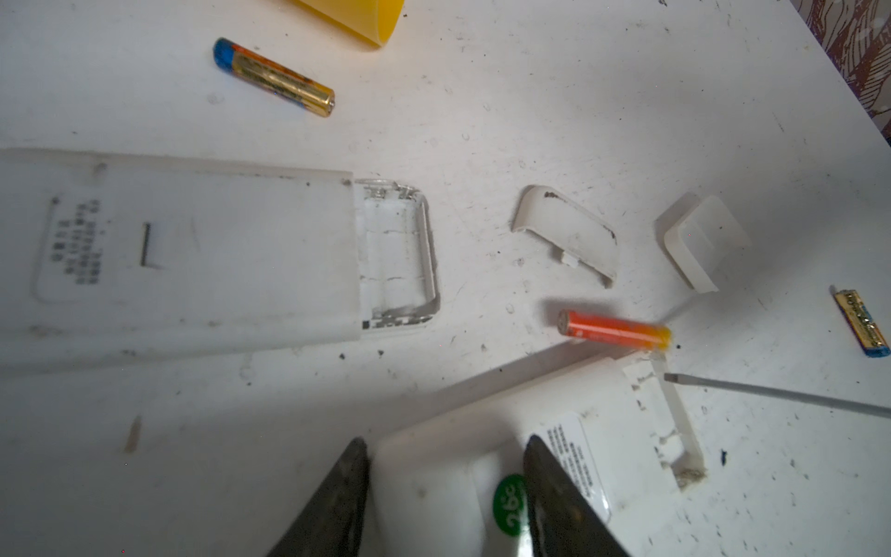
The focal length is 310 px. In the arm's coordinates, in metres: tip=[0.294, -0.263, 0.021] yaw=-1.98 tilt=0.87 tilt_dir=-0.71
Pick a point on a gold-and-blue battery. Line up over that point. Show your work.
Gold-and-blue battery: at (246, 64)
Spot straight below the gripper: (440, 452)
Gap right in the image ≈ -0.075 m
Gap up in the image ≈ 0.122 m
Image right, in the arm's axes = (cos(yaw), sin(yaw)) = (cos(-1.98), sin(-1.98)) = (-0.398, -0.917)
Image up, in the arm's axes = (-sin(yaw), cos(yaw)) = (0.917, -0.398)
Move = gap right × image right + gap up × image up = -0.075 × (-0.398, -0.917) + 0.122 × (0.917, -0.398) = (0.142, 0.020) m
Target = tip + move = (0.294, -0.263) + (0.142, 0.020) = (0.436, -0.243) m
Length of the move = √(0.142² + 0.020²) = 0.143 m
Already lined up (within 0.02 m)? 0.143 ≥ 0.02, so no
